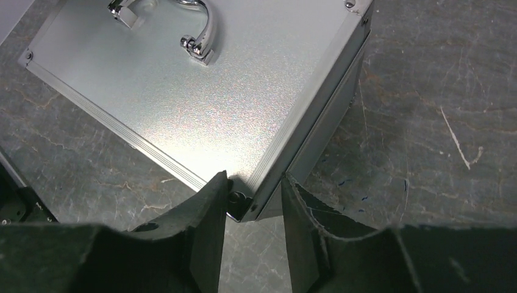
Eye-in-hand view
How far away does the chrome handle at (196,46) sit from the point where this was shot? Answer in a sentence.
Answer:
It's 171 mm away.
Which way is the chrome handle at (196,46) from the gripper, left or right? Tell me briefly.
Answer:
left
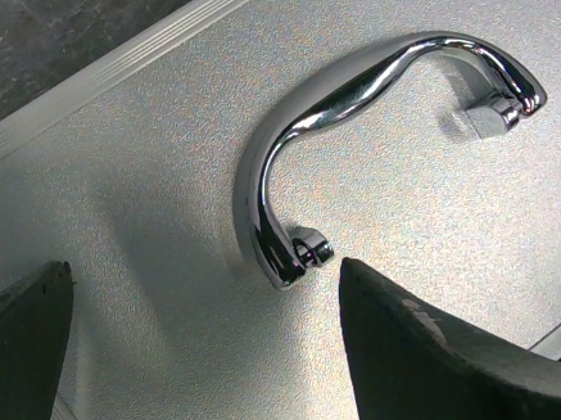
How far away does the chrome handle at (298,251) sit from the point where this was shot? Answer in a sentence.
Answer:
It's 156 mm away.
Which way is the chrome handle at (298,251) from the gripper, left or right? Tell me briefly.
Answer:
right
